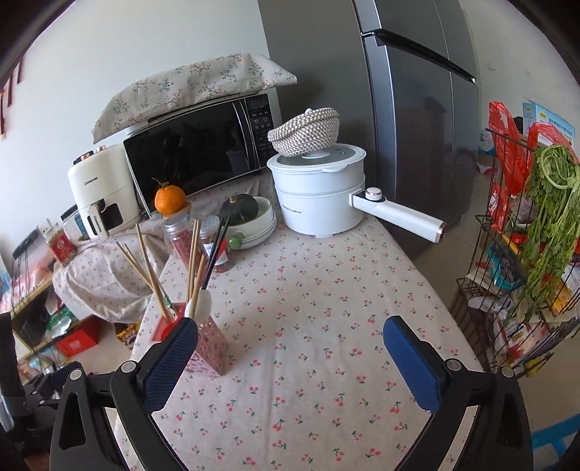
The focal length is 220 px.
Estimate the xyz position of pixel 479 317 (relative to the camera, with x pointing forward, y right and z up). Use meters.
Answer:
(0.355, 0.423, -0.141)

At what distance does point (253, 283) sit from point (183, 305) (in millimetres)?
177

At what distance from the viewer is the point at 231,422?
0.233 m

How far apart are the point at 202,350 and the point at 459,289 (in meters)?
0.576

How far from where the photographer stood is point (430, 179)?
2.051 ft

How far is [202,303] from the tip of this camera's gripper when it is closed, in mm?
143

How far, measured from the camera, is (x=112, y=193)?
1.662ft

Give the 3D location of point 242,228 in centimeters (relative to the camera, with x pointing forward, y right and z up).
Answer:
(49.1, -11.0, 6.0)

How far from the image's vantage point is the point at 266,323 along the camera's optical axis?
0.368 metres

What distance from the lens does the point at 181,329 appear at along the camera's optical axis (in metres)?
0.091

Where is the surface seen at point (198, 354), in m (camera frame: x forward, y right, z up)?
(0.249, -0.119, -0.128)

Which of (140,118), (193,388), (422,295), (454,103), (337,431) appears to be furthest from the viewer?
(454,103)

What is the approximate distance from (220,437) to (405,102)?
777 millimetres

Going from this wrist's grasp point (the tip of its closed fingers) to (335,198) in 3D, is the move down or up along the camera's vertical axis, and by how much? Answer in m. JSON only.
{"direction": "up", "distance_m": 0.156}

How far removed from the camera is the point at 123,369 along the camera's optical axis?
0.059 meters

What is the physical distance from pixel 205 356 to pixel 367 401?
223 mm

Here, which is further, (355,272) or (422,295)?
(355,272)

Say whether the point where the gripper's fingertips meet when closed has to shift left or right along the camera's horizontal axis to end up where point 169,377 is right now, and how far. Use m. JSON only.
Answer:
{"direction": "left", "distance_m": 0.052}

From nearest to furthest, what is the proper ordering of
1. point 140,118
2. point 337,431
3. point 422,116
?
1. point 337,431
2. point 140,118
3. point 422,116

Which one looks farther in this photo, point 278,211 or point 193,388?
point 278,211

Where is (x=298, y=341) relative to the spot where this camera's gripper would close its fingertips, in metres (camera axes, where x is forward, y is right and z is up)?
(0.200, 0.009, -0.099)

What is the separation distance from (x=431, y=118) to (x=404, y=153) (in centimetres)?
20.2

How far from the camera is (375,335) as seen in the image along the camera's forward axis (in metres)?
0.311

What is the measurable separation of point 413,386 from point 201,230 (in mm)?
432

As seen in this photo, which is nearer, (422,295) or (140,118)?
(422,295)

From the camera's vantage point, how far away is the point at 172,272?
1.691 feet

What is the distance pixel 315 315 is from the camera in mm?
365
